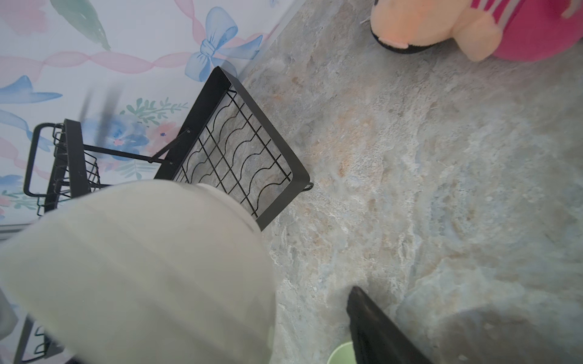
### The spot at pixel 496,134 — depth?
about 221 mm

### Estimate depth: the spot at pixel 370,60.
about 304 mm

### Please report the distance between the lens and the spot at pixel 339,230.
about 311 mm

### What depth would a depth sensor at the camera report for the spot at pixel 366,184?
about 294 mm

### In this photo, does the spot at pixel 407,147 lie less than 200 mm from the point the shot was taken from? True or false?
false

### What's the distance to the spot at pixel 372,80 from the camera position?
about 301 mm

### Give the depth of the spot at pixel 399,274 relative to the camera.
about 263 mm

### How far are the spot at pixel 496,134 and the spot at pixel 407,147 from each other?
about 82 mm

